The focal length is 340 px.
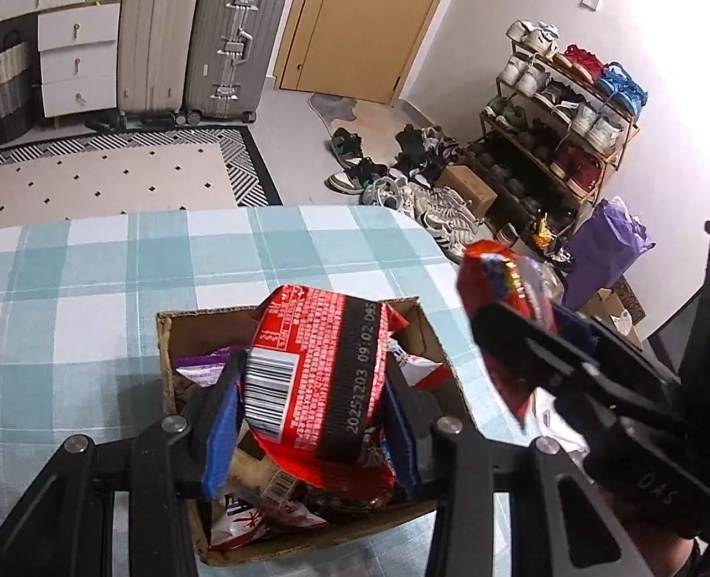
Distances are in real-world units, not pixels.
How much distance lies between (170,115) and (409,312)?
1447mm

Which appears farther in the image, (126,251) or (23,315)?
(126,251)

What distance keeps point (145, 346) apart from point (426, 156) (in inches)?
62.62

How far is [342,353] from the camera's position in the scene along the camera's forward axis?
4.20 inches

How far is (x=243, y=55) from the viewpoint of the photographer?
1.102 m

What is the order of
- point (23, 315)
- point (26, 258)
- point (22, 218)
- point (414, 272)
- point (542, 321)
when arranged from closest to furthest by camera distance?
point (542, 321) < point (23, 315) < point (26, 258) < point (414, 272) < point (22, 218)

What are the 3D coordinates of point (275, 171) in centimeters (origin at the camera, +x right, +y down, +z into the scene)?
(-30.1, -45.3, 123.9)

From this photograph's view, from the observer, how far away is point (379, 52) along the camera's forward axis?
1851mm

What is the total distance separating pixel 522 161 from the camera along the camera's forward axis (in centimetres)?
146.1

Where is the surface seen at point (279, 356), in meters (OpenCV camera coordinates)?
(-0.024, 0.022, 0.105)

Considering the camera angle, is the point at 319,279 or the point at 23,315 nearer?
the point at 23,315

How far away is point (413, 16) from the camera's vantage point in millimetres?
1690

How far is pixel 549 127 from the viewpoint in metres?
1.288

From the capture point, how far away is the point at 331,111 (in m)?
1.809

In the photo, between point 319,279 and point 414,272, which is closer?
point 319,279

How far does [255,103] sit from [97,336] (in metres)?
1.418

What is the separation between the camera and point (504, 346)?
0.386 ft

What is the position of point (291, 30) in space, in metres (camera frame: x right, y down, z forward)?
(-0.313, -1.460, 1.495)

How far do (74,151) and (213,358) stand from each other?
1.343 metres

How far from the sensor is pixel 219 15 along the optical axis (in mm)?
914

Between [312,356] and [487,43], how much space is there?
224.2 cm

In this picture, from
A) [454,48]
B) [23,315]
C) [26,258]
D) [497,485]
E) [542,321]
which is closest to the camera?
[497,485]

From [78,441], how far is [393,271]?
1.355 feet
